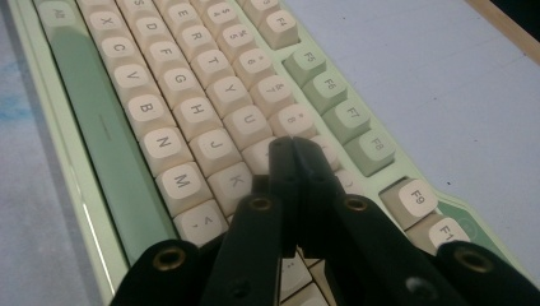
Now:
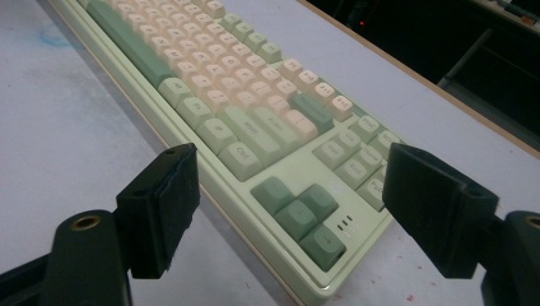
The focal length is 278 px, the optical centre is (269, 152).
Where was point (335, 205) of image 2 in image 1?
out of view
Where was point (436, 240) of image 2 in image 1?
on the gripper
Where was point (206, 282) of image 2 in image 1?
out of view
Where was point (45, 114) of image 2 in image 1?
out of view
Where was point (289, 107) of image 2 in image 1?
out of view
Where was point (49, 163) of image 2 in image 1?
out of view
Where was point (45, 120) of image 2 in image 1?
out of view
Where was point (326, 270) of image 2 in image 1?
out of view
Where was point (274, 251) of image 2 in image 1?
out of view
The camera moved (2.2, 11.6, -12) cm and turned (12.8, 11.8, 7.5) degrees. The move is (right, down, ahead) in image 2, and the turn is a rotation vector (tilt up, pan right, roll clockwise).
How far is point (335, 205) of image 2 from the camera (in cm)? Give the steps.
In image 1: out of view, so can't triangulate
Estimated depth ≈ 16.2 cm
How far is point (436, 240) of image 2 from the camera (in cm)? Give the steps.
In image 1: it moves with the camera, so can't triangulate
Estimated depth ≈ 7.6 cm
